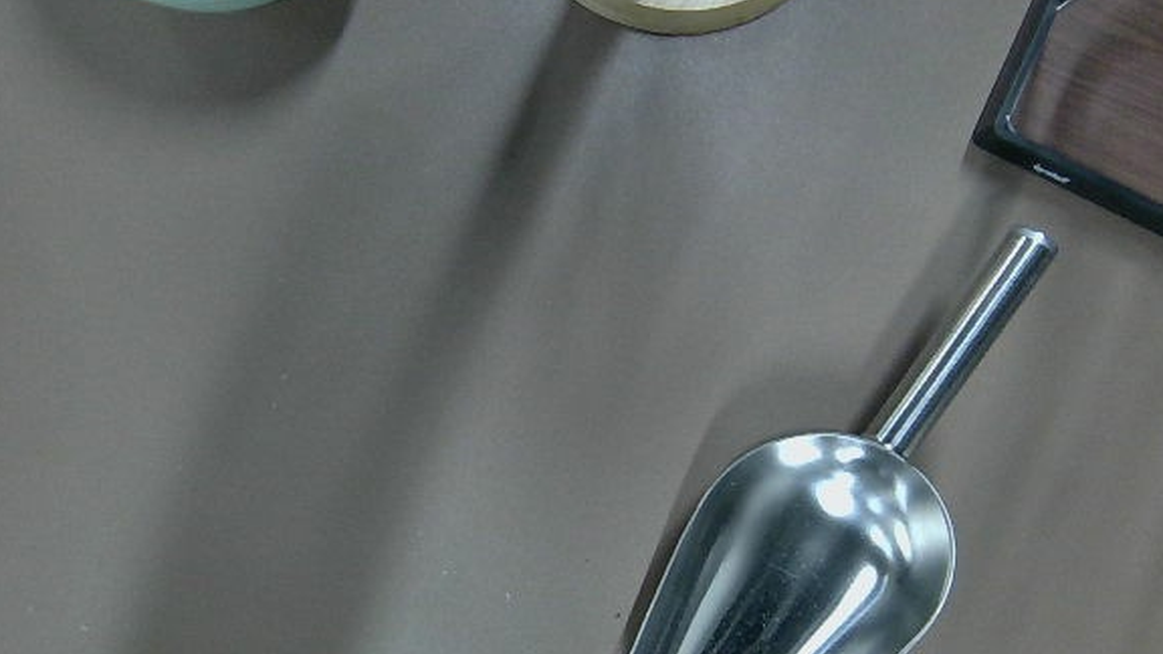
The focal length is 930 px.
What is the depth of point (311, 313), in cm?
37.5
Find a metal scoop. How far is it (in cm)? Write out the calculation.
Location: (808, 574)
Edge pixels: (796, 437), (948, 588)
Span in pixels = √((948 - 796)² + (588 - 437)²) = 214 px
True span ≈ 7.9 cm
Depth = focal length · true span / span in pixels = 930 · 7.9 / 214 = 34.3 cm
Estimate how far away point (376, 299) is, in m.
0.376
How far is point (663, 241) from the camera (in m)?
0.382
